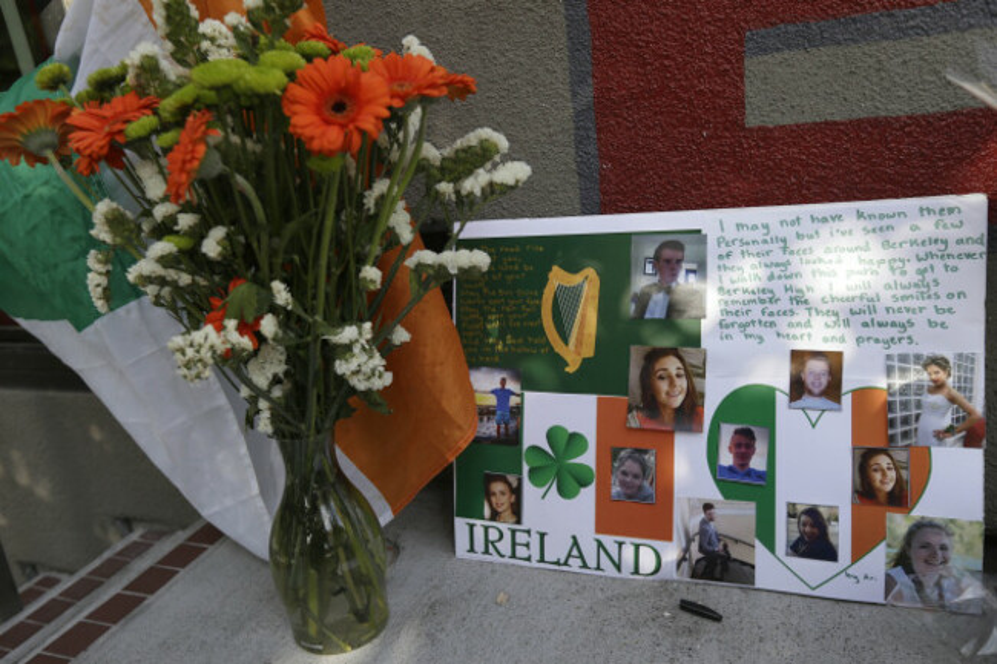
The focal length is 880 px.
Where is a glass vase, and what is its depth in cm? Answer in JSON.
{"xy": [327, 554], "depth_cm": 88.9}
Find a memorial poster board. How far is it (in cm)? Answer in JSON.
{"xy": [735, 397], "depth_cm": 95.7}
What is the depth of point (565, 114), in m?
1.097
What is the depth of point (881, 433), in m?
0.913
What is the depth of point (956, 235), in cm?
89.4
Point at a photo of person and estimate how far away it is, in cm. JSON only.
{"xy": [934, 563], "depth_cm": 90.0}
